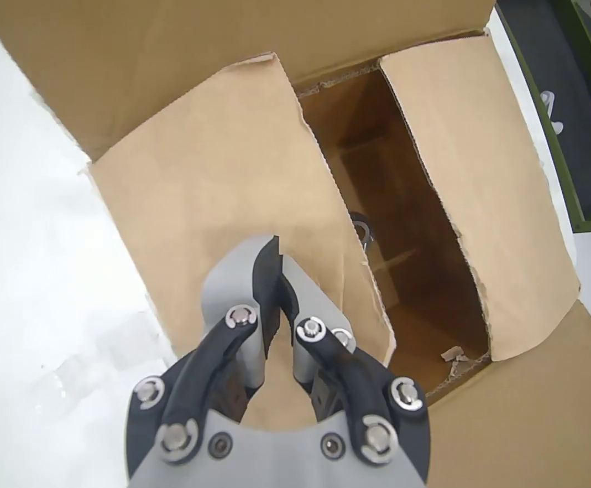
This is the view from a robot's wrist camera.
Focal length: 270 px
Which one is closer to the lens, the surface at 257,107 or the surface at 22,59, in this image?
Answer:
The surface at 22,59
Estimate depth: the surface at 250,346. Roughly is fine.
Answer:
Around 9 centimeters
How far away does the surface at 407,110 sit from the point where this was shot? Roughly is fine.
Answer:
Around 18 centimeters
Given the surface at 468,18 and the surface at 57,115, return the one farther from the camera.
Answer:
The surface at 468,18
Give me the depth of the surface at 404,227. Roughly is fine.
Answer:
Around 36 centimeters
